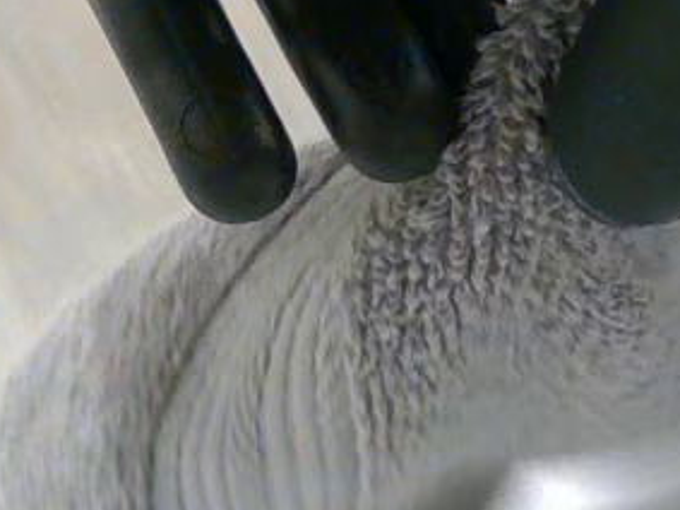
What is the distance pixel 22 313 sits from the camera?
66.1cm

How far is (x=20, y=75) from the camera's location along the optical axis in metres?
0.636

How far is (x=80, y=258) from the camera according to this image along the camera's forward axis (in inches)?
25.84

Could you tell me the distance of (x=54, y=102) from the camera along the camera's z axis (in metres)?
0.639
